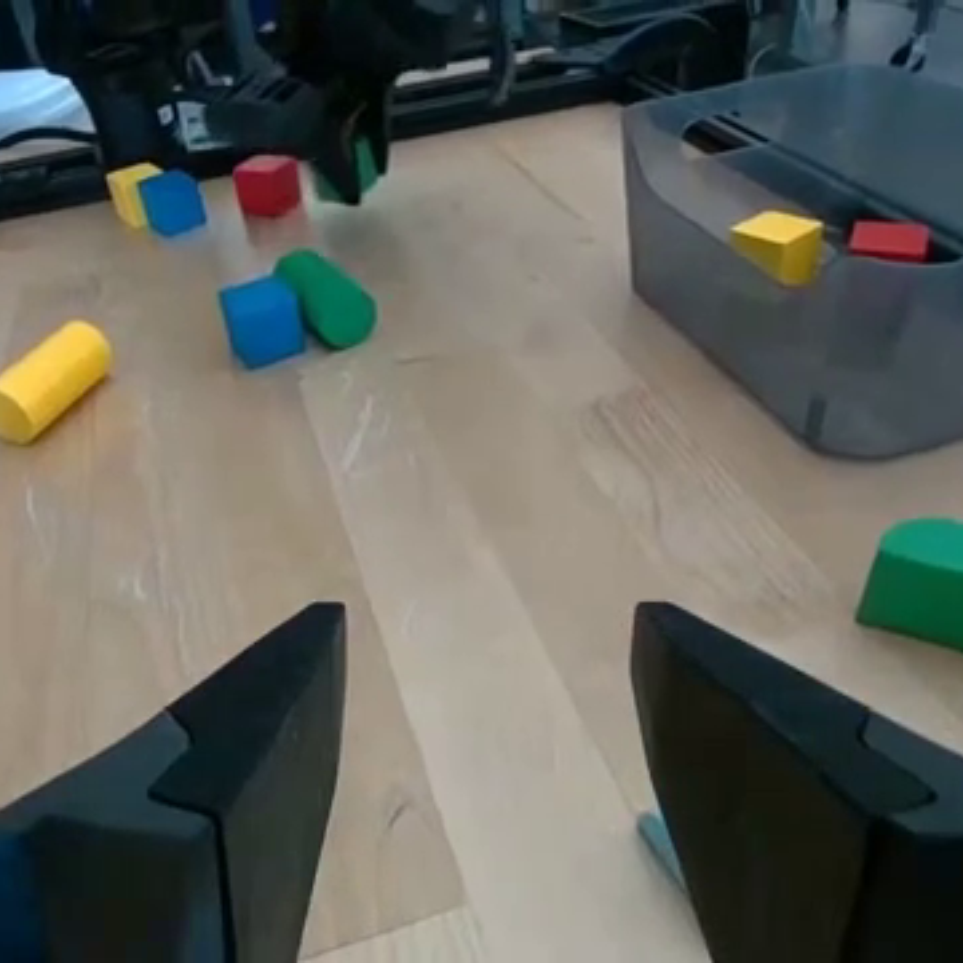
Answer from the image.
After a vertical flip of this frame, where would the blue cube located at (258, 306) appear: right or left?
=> left
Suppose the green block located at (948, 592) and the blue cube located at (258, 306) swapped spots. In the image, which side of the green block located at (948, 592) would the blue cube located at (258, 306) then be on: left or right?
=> right
